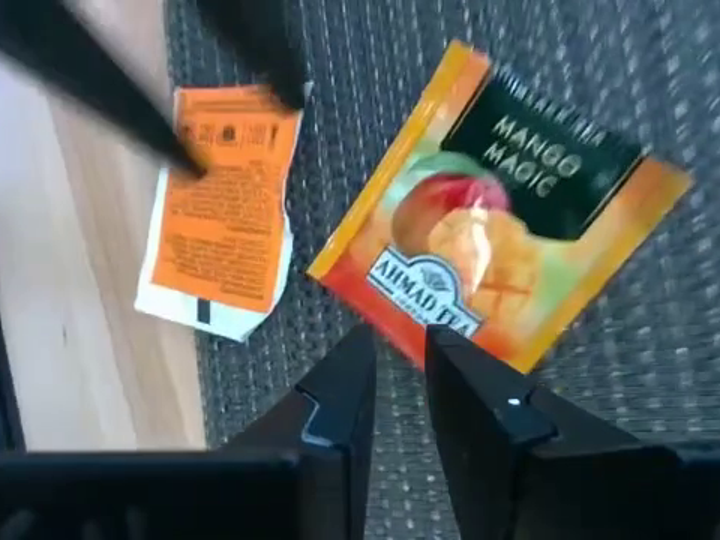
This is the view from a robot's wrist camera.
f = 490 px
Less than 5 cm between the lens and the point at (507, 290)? no
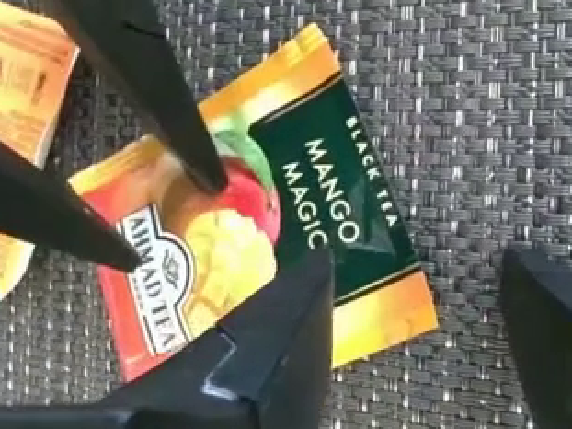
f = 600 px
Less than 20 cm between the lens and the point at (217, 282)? yes
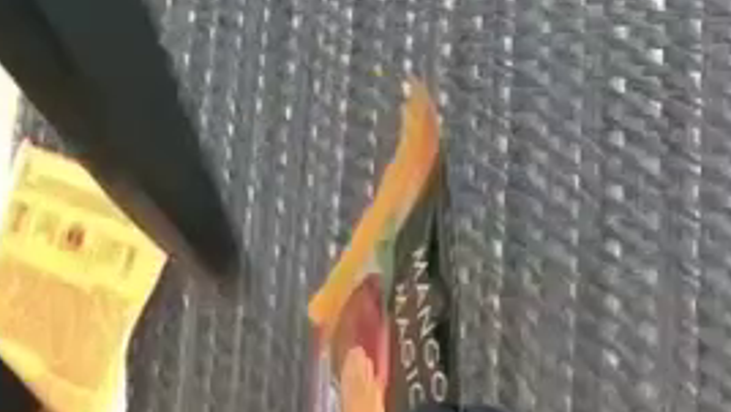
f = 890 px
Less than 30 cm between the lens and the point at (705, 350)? yes
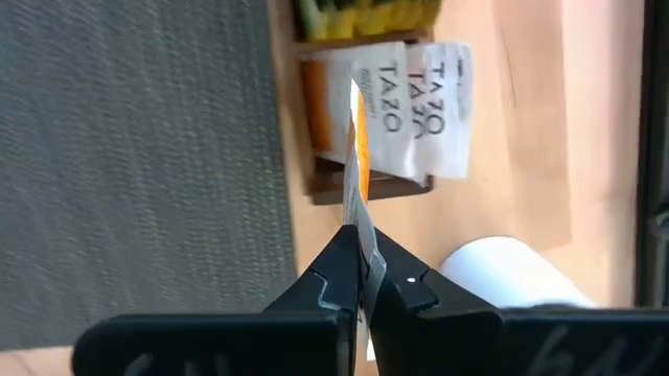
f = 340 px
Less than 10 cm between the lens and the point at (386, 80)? no
